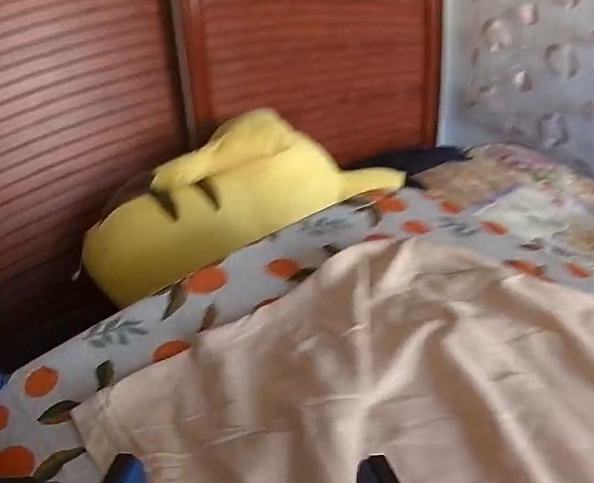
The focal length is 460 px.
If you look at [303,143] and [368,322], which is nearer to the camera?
[368,322]

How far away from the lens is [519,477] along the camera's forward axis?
147 mm

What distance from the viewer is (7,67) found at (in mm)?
531

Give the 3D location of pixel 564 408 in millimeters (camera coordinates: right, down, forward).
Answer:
(124, 67, 174)

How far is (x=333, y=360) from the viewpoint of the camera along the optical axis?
0.665ft

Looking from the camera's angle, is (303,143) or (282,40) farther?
(282,40)

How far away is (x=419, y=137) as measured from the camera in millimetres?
1169

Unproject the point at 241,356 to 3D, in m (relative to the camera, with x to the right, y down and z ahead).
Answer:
(-0.026, 0.054, 0.210)

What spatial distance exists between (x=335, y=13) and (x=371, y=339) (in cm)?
82.7

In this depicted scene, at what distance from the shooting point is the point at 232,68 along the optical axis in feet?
2.509

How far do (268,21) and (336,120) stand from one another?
27.1 centimetres

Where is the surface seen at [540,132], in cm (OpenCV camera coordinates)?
(102.5, -51.4, 173.1)

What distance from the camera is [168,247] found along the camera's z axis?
0.522 metres

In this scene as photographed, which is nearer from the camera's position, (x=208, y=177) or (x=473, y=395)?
(x=473, y=395)

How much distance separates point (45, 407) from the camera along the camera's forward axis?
7.37 inches

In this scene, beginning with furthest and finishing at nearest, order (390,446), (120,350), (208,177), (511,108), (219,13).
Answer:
(511,108) → (219,13) → (208,177) → (120,350) → (390,446)

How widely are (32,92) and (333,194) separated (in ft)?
1.528

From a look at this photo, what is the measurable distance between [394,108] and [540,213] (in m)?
0.418

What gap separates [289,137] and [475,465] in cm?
52.6

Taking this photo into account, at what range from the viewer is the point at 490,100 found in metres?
1.871

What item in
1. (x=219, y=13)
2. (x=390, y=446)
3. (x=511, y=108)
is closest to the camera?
(x=390, y=446)

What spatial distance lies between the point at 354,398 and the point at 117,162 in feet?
2.097

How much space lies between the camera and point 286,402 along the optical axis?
0.611ft
